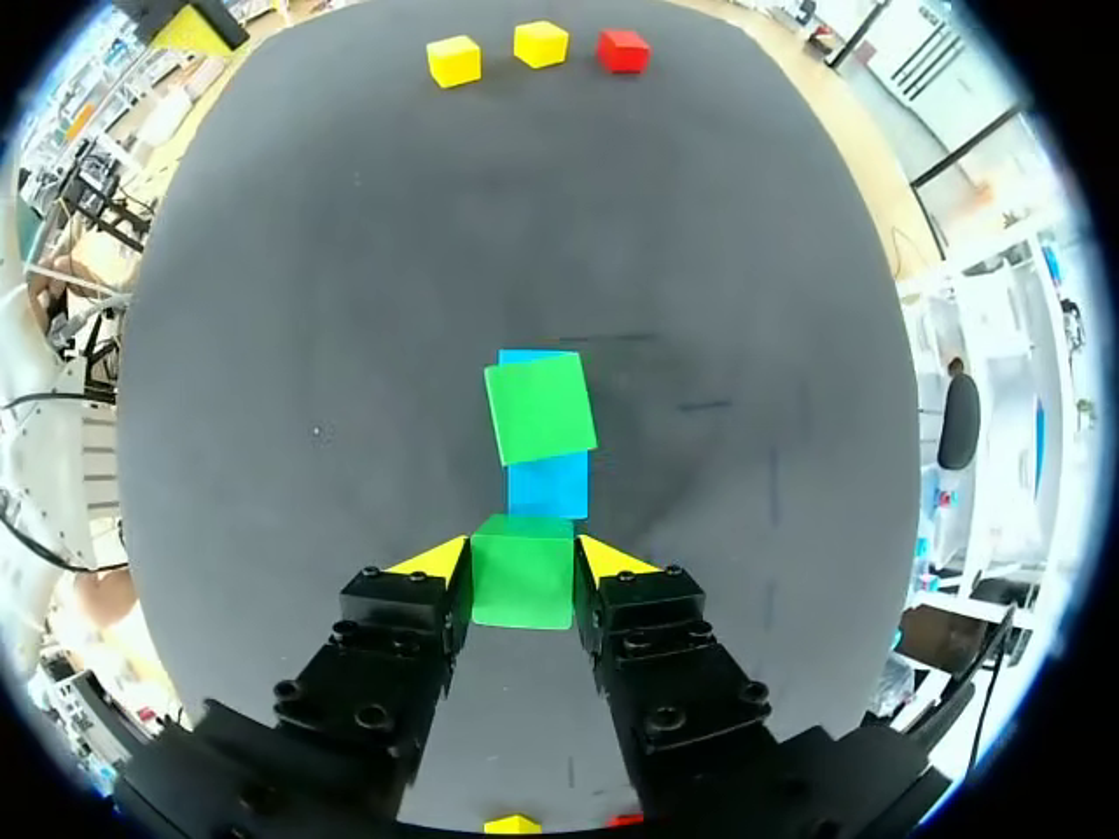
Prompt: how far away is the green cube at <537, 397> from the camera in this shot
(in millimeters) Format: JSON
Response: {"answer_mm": 109}

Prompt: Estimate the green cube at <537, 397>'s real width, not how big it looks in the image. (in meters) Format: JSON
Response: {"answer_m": 0.029}

